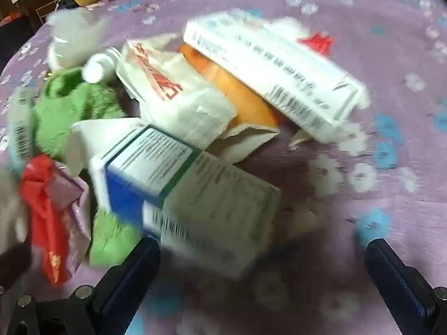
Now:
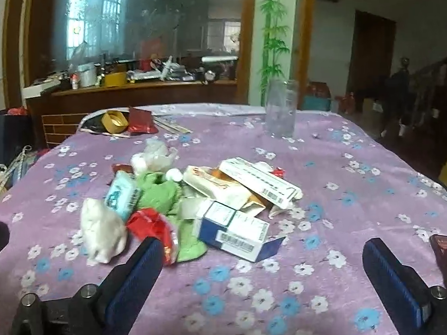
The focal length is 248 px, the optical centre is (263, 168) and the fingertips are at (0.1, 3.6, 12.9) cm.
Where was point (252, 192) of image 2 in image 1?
[251, 95]
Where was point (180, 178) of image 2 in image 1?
[108, 72]
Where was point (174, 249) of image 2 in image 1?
[72, 249]
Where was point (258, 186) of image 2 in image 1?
[265, 81]
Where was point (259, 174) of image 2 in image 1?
[273, 47]
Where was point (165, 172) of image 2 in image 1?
[83, 65]
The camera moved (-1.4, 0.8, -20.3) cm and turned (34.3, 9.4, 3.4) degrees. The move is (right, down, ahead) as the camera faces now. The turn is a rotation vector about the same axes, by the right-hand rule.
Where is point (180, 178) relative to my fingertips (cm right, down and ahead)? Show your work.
Match in image 1: (108, 72)
Lens distortion: too large to triangulate
Depth by eye ≈ 32.0 cm
Right of the camera ≈ -11.1 cm
Down from the camera ≈ 1.4 cm
From the fingertips = (right, down, depth) - fingertips = (-11.1, 1.4, 32.0) - (0.1, 3.6, 12.9) = (-11.2, -2.2, 19.1) cm
Is that point where the fingertips would close? no
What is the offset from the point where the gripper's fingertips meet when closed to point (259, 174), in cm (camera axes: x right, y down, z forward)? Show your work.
Match in image 1: (273, 47)
Lens distortion: too large to triangulate
Depth by eye ≈ 35.9 cm
Right of the camera = (x - centre x) · depth / focal length = (259 - 263) · 35.9 / 248 = -0.6 cm
Down from the camera = (y - centre y) · depth / focal length = (174 - 168) · 35.9 / 248 = 0.9 cm
From the fingertips = (right, down, depth) - fingertips = (-0.6, 0.9, 35.9) - (0.1, 3.6, 12.9) = (-0.7, -2.7, 23.0) cm
Is that point where the fingertips would close? no
